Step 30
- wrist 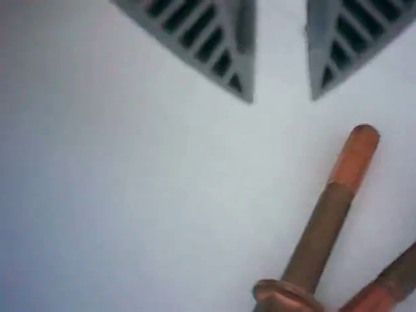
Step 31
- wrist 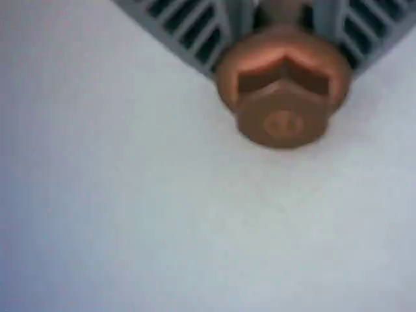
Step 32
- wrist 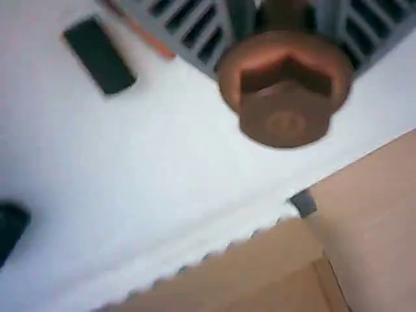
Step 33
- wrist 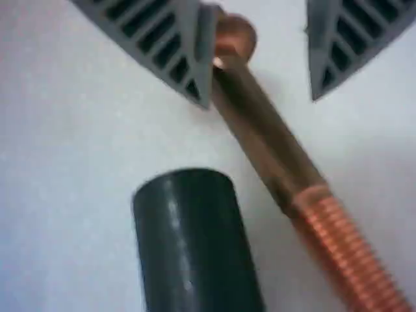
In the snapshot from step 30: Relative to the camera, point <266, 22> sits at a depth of 17.8 centimeters.
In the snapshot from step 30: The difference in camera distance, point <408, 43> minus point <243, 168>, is -5.2 centimeters.
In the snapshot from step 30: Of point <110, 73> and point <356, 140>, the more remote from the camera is point <110, 73>.
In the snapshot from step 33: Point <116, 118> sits 14.7 centimeters from the camera.
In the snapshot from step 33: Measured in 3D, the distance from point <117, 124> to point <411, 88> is 13.9 centimeters.
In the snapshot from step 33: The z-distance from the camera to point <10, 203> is 17.7 centimeters.
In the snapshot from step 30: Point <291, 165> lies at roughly 20.6 centimeters from the camera.
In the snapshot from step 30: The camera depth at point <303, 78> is 18.5 centimeters.
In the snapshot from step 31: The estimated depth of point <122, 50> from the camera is 11.0 centimeters.
